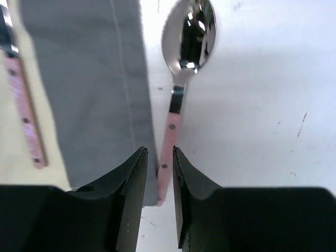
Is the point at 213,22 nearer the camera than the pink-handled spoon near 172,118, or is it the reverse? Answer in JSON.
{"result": "point at 213,22"}

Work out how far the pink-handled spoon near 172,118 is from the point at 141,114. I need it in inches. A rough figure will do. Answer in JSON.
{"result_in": 1}

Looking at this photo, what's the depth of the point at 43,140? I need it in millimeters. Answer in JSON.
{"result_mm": 214}

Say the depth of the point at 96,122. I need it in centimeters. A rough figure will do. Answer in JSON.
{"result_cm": 20}

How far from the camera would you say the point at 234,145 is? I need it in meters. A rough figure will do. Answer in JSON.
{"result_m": 0.21}

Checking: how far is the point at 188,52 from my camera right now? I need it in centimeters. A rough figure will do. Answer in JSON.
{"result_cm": 16}

